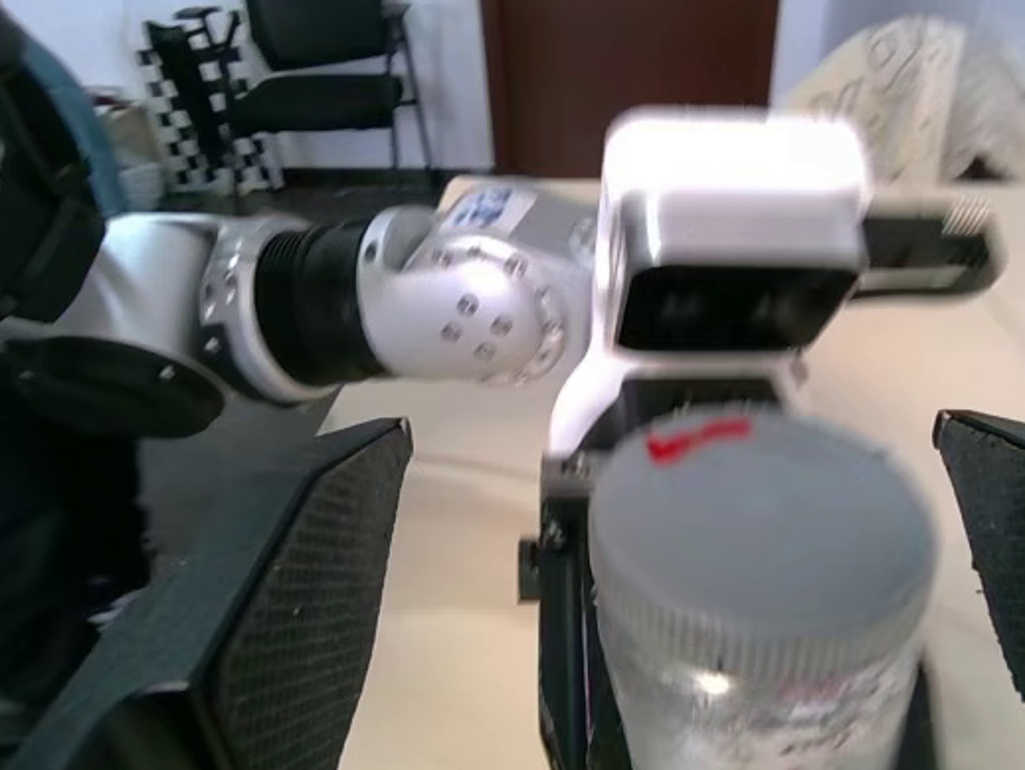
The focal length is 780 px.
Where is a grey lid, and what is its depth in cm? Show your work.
Position in the image: (768, 551)
Edges: (590, 510), (931, 578)
Size in pixels = √((931 − 590)² + (578 − 510)²) = 348 px
True size ≈ 4.1 cm
Depth = focal length × true size / size in pixels = 780 × 4.1 / 348 = 9.2 cm
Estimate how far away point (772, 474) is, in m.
0.101
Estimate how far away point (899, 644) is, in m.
0.087
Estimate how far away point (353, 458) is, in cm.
8.2
